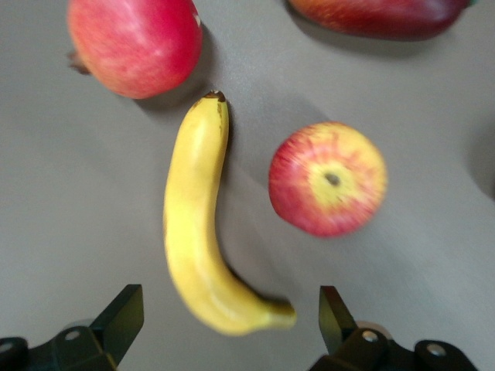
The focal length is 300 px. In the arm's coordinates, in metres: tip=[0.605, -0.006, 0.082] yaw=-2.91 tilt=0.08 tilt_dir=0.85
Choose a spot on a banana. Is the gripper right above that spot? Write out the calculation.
Banana: at (199, 232)
Going straight down, the gripper lands at: (244, 248)
Offset right in the image: about -0.029 m
Offset up in the image: about 0.023 m
Image right, in the arm's axes = (cos(yaw), sin(yaw)) = (cos(-2.91), sin(-2.91)) = (-0.973, -0.230)
Image up, in the arm's axes = (-sin(yaw), cos(yaw)) = (0.230, -0.973)
Move = offset right * image right + offset up * image up = -0.029 * (-0.973, -0.230) + 0.023 * (0.230, -0.973) = (0.034, -0.016) m
New position = tip + move = (0.605, -0.006) + (0.034, -0.016) = (0.639, -0.022) m
Length of the move = sqrt(0.034^2 + (-0.016)^2) = 0.038 m
Lined up (within 0.02 m)? 0.038 >= 0.02, so no
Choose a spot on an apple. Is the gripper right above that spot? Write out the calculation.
Apple: at (328, 178)
Going straight down, the gripper lands at: (244, 248)
Offset right in the image: about 0.056 m
Offset up in the image: about 0.065 m
Image right, in the arm's axes = (cos(yaw), sin(yaw)) = (cos(-2.91), sin(-2.91)) = (-0.973, -0.230)
Image up, in the arm's axes = (-sin(yaw), cos(yaw)) = (0.230, -0.973)
Move = offset right * image right + offset up * image up = 0.056 * (-0.973, -0.230) + 0.065 * (0.230, -0.973) = (-0.040, -0.076) m
New position = tip + move = (0.605, -0.006) + (-0.040, -0.076) = (0.565, -0.082) m
Length of the move = sqrt((-0.040)^2 + (-0.076)^2) = 0.086 m
Lined up (within 0.02 m)? 0.086 >= 0.02, so no
